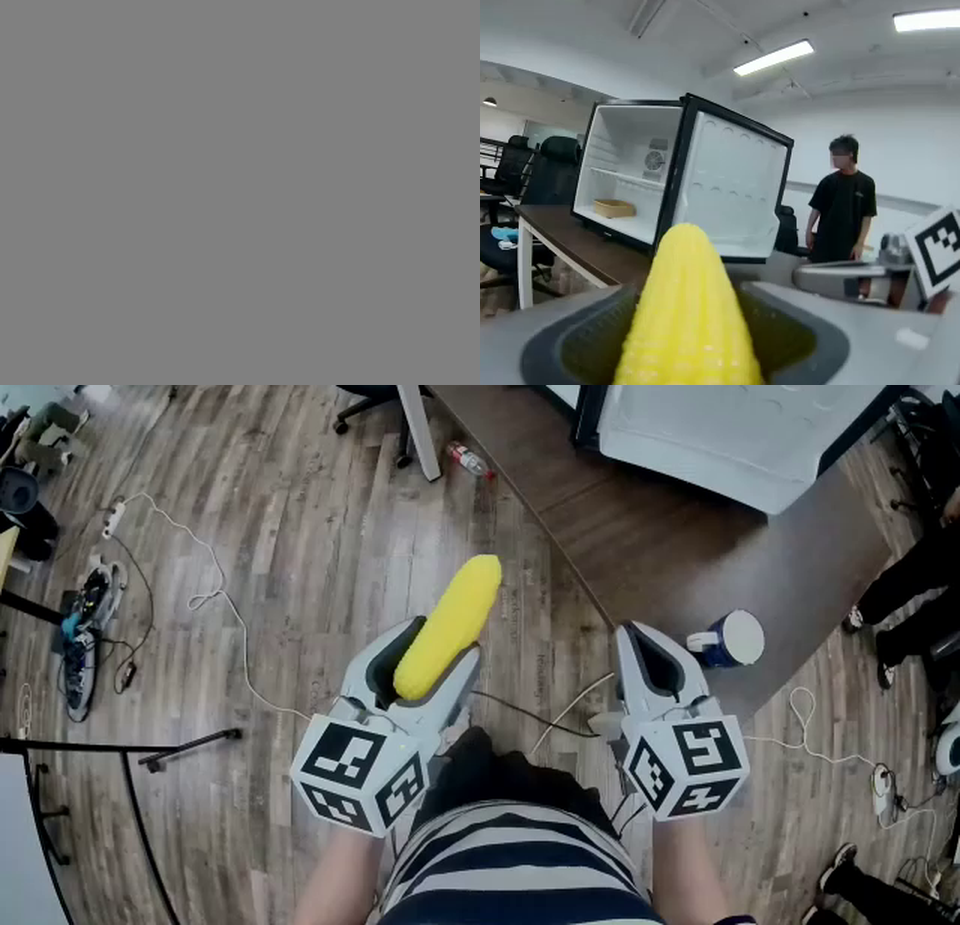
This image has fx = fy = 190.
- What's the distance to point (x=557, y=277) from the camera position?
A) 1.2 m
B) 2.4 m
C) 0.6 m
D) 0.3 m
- A
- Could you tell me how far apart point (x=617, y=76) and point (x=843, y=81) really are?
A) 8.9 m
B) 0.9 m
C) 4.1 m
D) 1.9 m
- C
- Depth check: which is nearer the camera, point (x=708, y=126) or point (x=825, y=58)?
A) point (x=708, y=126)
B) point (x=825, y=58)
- A
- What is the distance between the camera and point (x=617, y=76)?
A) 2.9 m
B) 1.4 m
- A
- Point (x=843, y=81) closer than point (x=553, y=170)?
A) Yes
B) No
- B
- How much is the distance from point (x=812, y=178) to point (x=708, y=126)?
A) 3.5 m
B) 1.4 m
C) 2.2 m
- A
